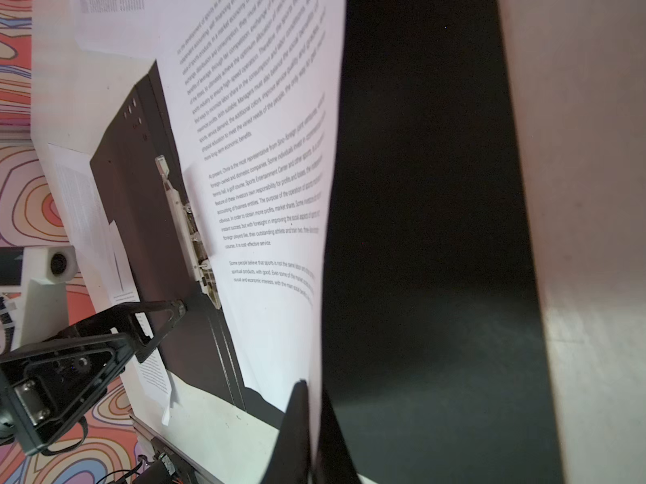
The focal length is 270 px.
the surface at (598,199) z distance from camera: 88 millimetres
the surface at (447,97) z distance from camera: 103 millimetres
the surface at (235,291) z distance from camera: 222 millimetres
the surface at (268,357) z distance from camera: 215 millimetres
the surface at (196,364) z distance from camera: 316 millimetres
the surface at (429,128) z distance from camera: 110 millimetres
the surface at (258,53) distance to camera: 145 millimetres
